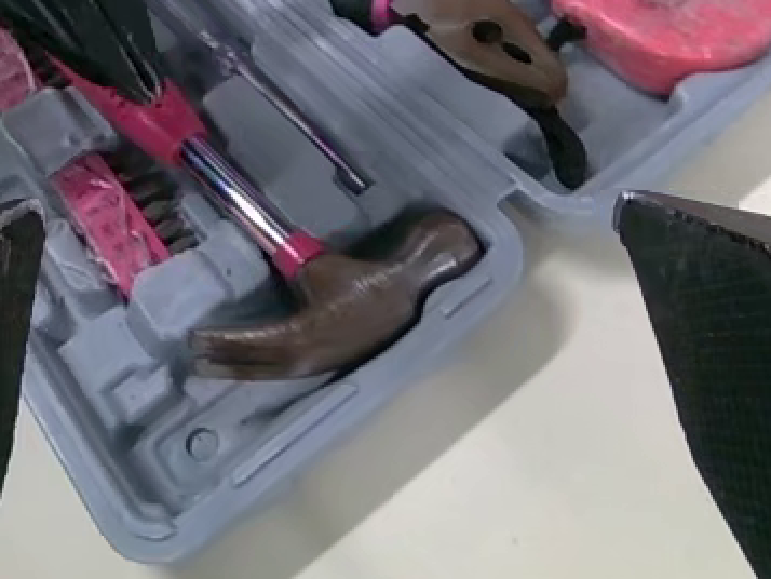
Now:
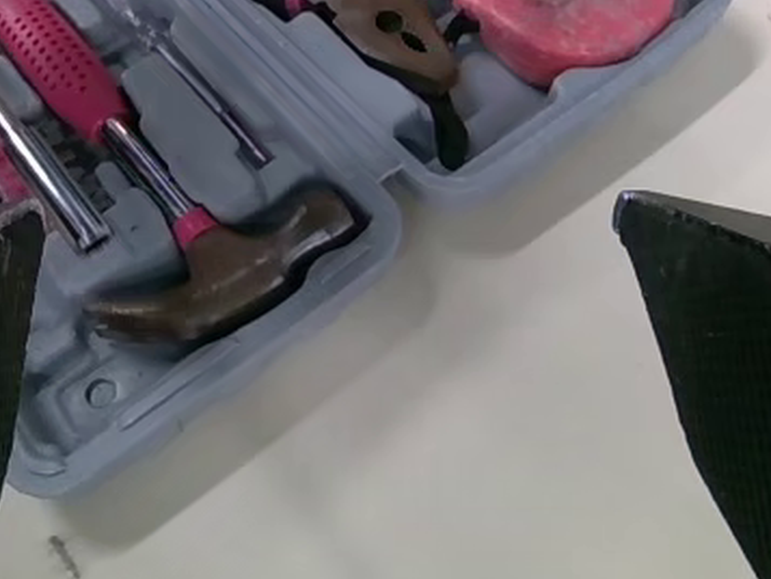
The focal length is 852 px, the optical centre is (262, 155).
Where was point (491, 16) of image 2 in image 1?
[599, 21]
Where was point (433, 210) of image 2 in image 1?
[554, 233]
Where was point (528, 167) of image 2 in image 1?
[656, 182]
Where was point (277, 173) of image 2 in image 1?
[380, 199]
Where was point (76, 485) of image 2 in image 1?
[188, 549]
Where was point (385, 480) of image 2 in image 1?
[524, 534]
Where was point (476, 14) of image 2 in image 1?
[582, 19]
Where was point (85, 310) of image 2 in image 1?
[182, 350]
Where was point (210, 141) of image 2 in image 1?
[305, 167]
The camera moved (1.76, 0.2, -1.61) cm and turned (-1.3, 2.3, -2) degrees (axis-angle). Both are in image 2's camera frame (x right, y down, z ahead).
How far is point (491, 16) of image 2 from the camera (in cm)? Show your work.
Match in image 1: (599, 21)
Lens distortion: small
Corrected for the turn = (599, 21) rotated by (1.3, -2.3, 2) degrees = (566, 14)
Disparity in x = 566 − 491 = 75 px
Pixels from centre = 566 − 262 = 304 px
Depth = (focal length × move right − pixels from centre × move ahead) / disparity = (852 × 1.76 − 304 × (-1.61)) / 75 = (1499.52 − (-489.44)) / 75 = 1988.96 / 75 = 26.5 cm
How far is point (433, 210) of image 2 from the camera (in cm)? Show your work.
Match in image 1: (554, 233)
Lens distortion: small
Corrected for the turn = (554, 233) rotated by (1.3, -2.3, 2) degrees = (513, 222)
Disparity in x = 513 − 433 = 80 px
Pixels from centre = 513 − 262 = 251 px
Depth = (focal length × move right − pixels from centre × move ahead) / disparity = (852 × 1.76 − 251 × (-1.61)) / 80 = (1499.52 − (-404.11)) / 80 = 1903.63 / 80 = 23.8 cm
